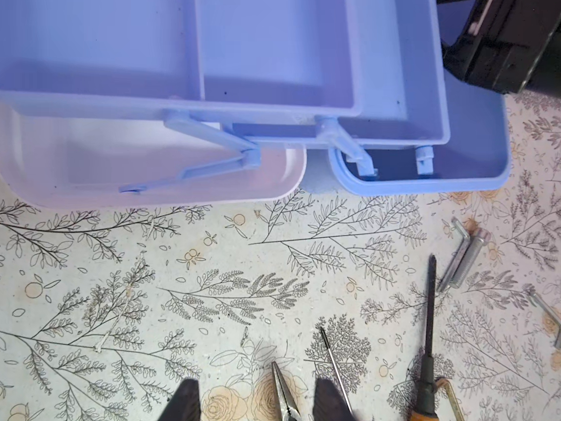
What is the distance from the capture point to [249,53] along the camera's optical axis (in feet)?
0.422

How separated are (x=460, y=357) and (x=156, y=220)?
0.976 feet

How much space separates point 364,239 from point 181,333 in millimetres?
163

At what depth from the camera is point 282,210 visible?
0.258 meters

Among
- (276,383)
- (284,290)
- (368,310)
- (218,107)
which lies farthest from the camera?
(368,310)

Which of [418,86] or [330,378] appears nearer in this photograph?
[418,86]

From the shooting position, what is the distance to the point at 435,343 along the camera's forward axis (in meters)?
0.309

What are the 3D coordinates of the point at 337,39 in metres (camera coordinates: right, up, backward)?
(0.022, 0.064, -0.134)

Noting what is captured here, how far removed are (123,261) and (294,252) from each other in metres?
0.124

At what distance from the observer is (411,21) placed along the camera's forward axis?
0.655 ft

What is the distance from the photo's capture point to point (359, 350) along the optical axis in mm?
276

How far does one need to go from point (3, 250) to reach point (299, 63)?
194 mm

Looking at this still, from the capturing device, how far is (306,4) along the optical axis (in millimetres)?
139

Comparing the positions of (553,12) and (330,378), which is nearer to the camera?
(553,12)

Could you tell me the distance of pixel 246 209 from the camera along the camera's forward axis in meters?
0.246

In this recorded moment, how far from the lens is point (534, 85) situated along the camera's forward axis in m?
0.199

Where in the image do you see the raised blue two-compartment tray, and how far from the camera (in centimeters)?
[92, 2], 10.8 centimeters

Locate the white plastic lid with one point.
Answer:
[147,198]

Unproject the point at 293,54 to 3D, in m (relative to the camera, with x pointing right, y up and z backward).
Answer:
(0.005, 0.060, -0.135)
